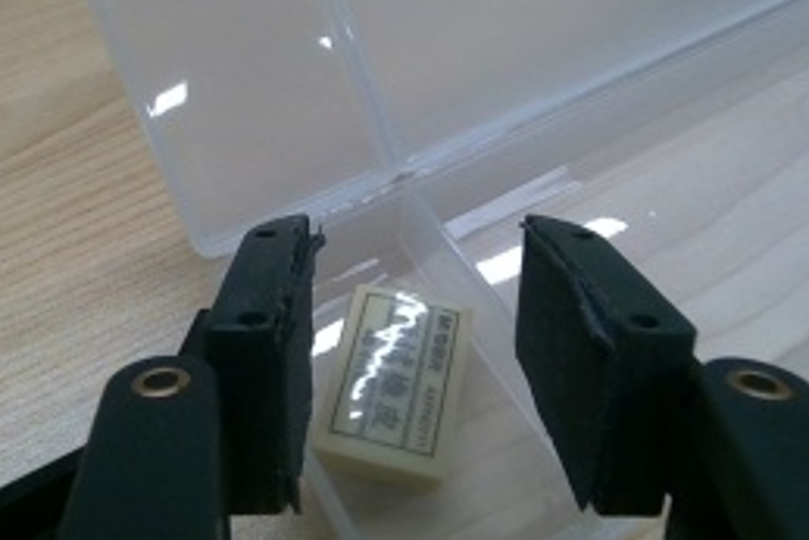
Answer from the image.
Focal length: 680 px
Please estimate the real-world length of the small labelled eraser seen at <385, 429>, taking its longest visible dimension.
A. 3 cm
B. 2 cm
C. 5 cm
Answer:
A. 3 cm
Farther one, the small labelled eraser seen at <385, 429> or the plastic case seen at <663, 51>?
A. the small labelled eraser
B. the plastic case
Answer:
B. the plastic case
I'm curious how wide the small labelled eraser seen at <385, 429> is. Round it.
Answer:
2 cm
